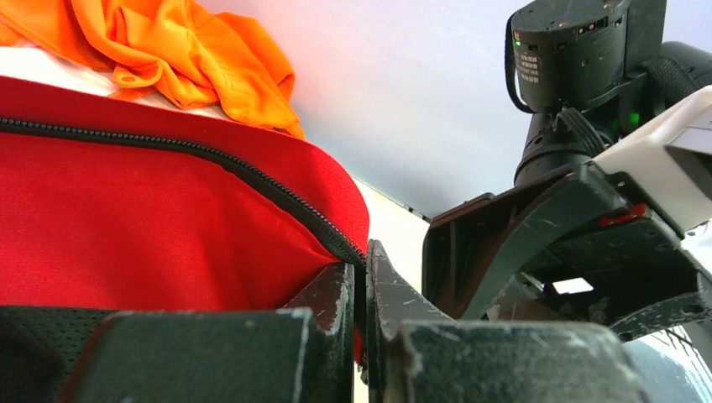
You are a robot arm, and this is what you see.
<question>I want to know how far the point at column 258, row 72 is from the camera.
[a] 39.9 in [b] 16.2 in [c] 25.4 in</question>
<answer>c</answer>
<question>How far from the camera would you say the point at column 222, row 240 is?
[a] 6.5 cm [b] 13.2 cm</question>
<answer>b</answer>
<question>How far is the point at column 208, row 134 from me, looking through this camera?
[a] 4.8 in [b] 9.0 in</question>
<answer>a</answer>
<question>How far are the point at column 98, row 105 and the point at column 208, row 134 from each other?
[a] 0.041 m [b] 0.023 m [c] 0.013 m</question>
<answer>a</answer>
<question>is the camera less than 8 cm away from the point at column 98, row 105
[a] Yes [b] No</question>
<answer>b</answer>
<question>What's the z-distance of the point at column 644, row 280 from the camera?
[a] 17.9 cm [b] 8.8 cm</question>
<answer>a</answer>
